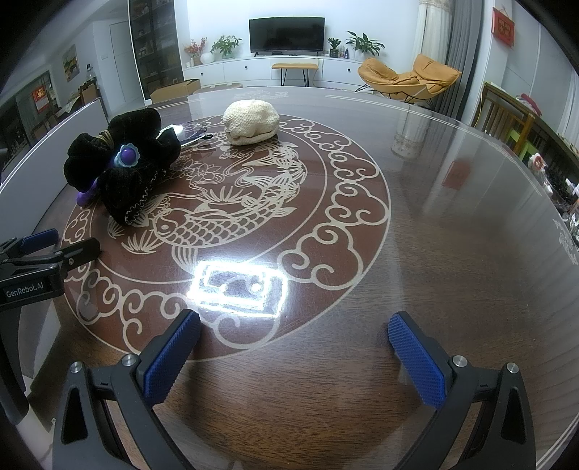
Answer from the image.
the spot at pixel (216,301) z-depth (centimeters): 11.7
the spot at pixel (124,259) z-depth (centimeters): 13.3
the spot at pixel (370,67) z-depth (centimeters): 130.5
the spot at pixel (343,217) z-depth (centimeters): 15.4
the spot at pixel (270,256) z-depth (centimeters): 13.5
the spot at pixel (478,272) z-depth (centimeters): 12.5
